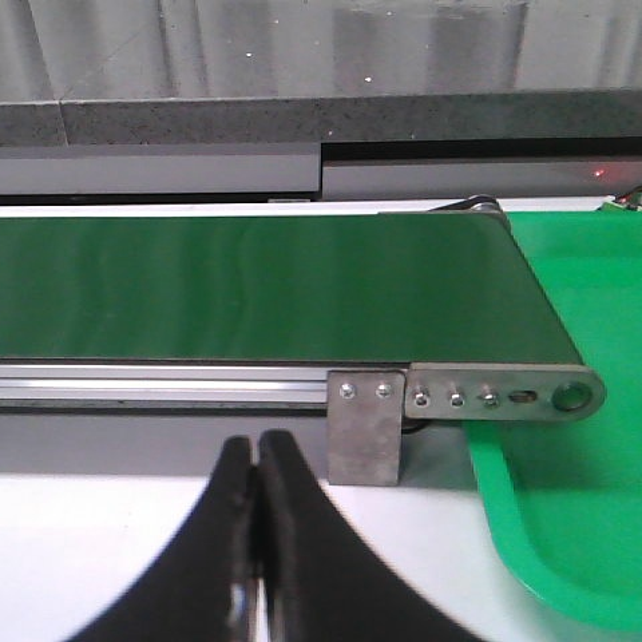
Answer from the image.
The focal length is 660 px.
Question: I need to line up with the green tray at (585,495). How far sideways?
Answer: right: 15 cm

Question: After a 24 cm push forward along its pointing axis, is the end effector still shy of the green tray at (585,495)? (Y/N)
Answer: N

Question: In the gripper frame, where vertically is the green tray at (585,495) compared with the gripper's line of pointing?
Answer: down: 12 cm

